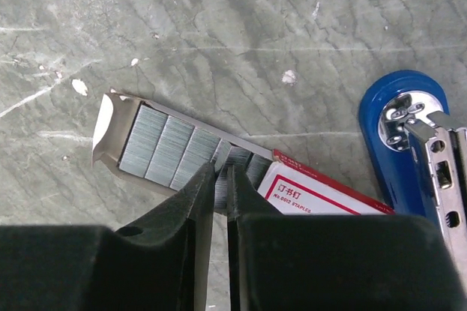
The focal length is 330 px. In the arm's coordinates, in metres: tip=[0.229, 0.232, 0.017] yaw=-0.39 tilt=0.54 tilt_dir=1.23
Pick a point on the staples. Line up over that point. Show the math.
Staples: pixel (166, 148)
Going straight down, the gripper lands at: (223, 160)
Offset right in the picture ≈ -0.026 m
Offset up in the picture ≈ 0.009 m
Picture right, in the arm's axes = (cos(yaw), sin(yaw)) = (cos(-0.39), sin(-0.39)) = (0.925, -0.380)
Picture up, in the arm's axes = (-sin(yaw), cos(yaw)) = (0.380, 0.925)
Move = offset right × picture right + offset up × picture up = -0.026 × (0.925, -0.380) + 0.009 × (0.380, 0.925) = (-0.021, 0.018) m
Goal = tip + move = (0.229, 0.232) + (-0.021, 0.018) = (0.208, 0.250) m
Distance to move = √((-0.021)² + 0.018²) = 0.028 m
Lined up already (within 0.02 m)? 0.028 ≥ 0.02, so no
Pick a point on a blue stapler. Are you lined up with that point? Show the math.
Blue stapler: pixel (402, 127)
Going straight down, the gripper lands at: (223, 160)
Offset right in the picture ≈ 0.077 m
Offset up in the picture ≈ 0.022 m
Picture right, in the arm's axes = (cos(yaw), sin(yaw)) = (cos(-0.39), sin(-0.39)) = (0.925, -0.380)
Picture up, in the arm's axes = (-sin(yaw), cos(yaw)) = (0.380, 0.925)
Move = offset right × picture right + offset up × picture up = 0.077 × (0.925, -0.380) + 0.022 × (0.380, 0.925) = (0.080, -0.009) m
Goal = tip + move = (0.229, 0.232) + (0.080, -0.009) = (0.309, 0.223) m
Distance to move = √(0.080² + (-0.009)²) = 0.081 m
Lined up (within 0.02 m)? 0.081 ≥ 0.02, so no
